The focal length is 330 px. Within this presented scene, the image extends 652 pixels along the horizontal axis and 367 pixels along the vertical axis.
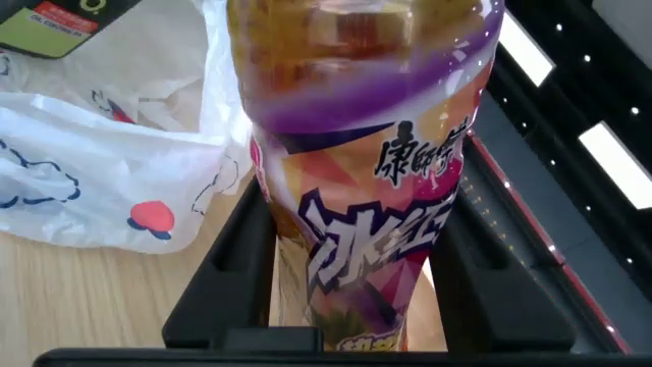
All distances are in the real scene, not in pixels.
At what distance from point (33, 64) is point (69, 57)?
3.6cm

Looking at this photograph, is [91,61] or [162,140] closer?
[162,140]

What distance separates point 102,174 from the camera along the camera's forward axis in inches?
7.64

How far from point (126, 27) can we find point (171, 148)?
0.669 feet

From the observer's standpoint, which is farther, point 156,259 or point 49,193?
point 156,259

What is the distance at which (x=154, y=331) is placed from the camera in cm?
21.2

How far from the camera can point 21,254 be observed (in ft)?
0.56

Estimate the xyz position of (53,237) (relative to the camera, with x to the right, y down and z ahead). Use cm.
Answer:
(-14.9, 2.8, 18.3)

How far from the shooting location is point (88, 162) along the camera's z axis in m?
0.19

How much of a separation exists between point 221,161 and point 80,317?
5.13 inches

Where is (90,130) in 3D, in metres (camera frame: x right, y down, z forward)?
(-0.138, -0.033, 0.195)

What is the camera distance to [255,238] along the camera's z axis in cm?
9.0

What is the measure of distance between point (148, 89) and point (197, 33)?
82mm

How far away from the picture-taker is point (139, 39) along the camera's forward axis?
1.133ft

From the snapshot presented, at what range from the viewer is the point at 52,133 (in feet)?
0.59

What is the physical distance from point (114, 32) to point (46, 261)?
0.25 m

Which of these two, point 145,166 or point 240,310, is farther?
point 145,166

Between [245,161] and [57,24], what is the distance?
6.36 inches

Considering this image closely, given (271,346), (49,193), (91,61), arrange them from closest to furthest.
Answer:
(271,346)
(49,193)
(91,61)

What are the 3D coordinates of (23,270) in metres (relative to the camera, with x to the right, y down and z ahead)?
(-0.150, 0.042, 0.166)

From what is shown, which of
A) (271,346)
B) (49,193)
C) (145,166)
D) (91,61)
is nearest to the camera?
(271,346)

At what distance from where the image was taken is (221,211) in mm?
364

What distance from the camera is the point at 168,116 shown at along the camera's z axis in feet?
1.20
